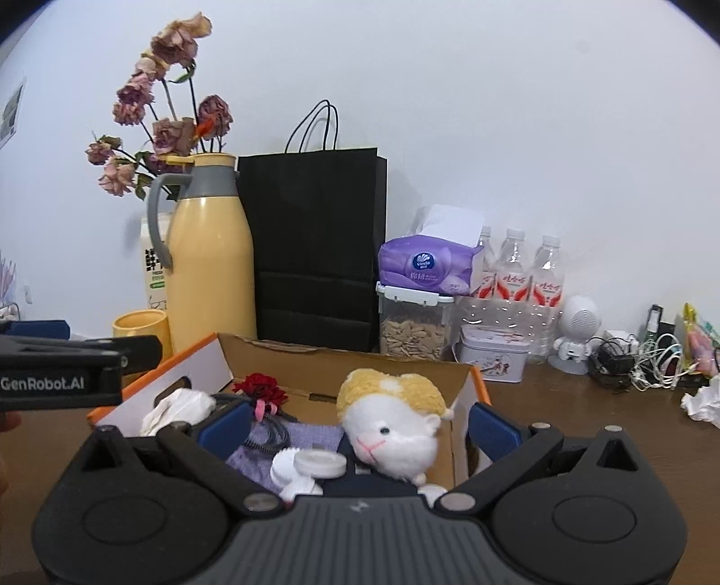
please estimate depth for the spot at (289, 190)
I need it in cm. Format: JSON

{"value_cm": 49.0}

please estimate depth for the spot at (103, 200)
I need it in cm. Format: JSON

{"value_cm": 70.2}

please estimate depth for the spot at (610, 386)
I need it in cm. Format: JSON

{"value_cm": 44.8}

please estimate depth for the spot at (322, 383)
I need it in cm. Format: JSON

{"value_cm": 40.1}

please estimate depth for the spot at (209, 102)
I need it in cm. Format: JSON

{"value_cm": 38.9}

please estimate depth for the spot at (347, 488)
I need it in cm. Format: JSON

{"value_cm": 22.0}

